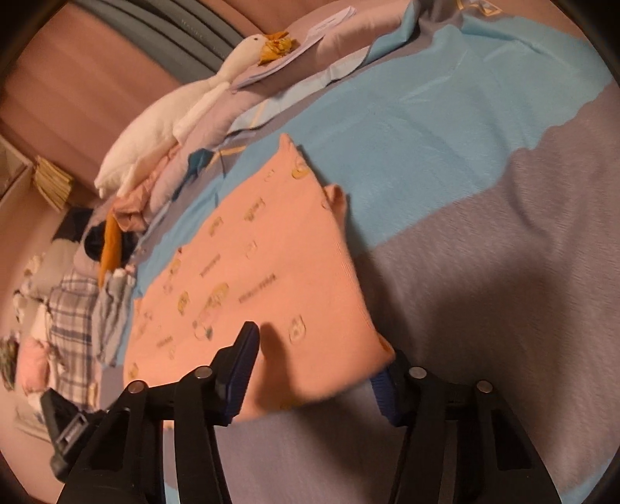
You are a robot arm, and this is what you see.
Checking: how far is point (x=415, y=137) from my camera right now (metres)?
Approx. 0.143 meters.

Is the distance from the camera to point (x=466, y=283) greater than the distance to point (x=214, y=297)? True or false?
False.

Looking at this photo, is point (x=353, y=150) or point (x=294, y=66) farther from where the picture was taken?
Point (x=294, y=66).

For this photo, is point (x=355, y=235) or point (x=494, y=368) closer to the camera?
Point (x=494, y=368).

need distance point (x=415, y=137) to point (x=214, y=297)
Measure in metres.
Approx. 0.199 meters.

